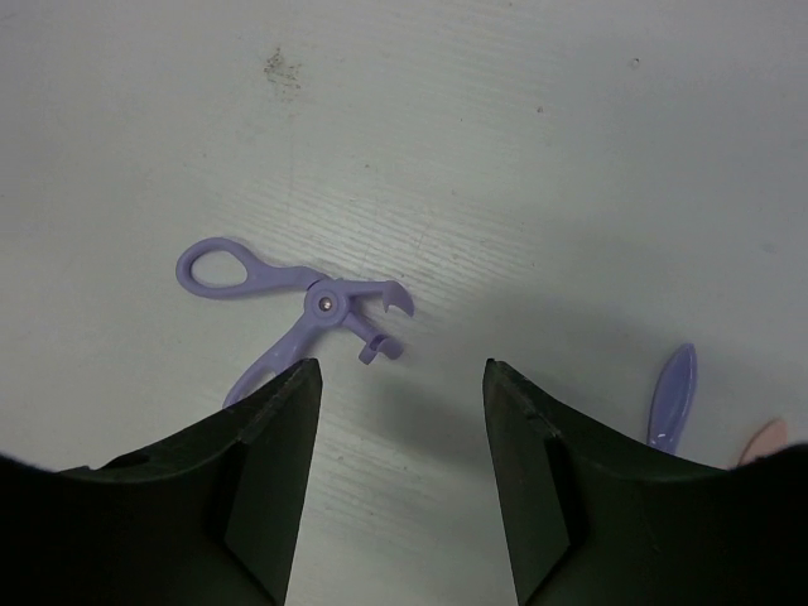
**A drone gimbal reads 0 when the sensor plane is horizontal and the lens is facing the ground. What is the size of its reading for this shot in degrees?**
7 deg

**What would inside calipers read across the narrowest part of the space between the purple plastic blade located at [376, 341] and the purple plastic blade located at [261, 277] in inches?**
0.7 in

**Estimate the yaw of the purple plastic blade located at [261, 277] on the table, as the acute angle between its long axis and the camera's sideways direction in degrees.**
0 deg

